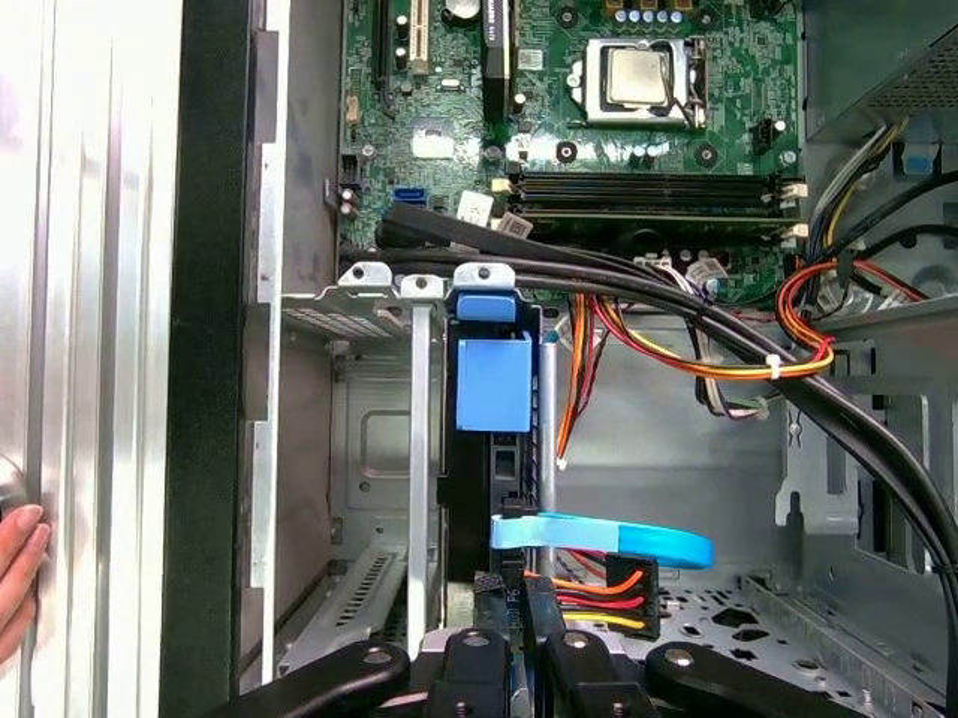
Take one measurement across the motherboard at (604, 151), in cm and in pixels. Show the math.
True span ≈ 24.7 cm
Edge pixels: (342, 151), (800, 151)
Span in pixels = 800 − 342 = 458 px
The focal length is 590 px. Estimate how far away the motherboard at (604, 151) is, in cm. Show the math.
Depth = focal length × true span ÷ span in pixels = 590 × 24.7 ÷ 458 = 31.8 cm
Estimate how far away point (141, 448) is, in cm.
32.8
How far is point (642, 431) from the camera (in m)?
0.326
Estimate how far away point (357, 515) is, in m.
0.319
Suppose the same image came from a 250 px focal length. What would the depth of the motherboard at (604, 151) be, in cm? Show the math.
Depth = focal length × true span ÷ span in pixels = 250 × 24.7 ÷ 458 = 13.5 cm
